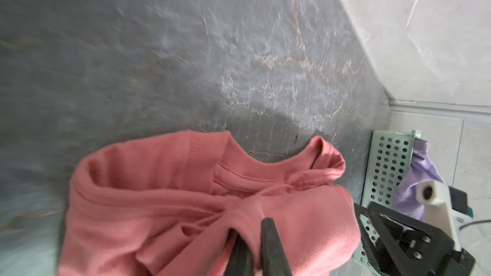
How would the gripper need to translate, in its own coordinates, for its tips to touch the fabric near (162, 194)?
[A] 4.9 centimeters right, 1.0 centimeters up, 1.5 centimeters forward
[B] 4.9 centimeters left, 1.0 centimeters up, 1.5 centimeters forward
[B]

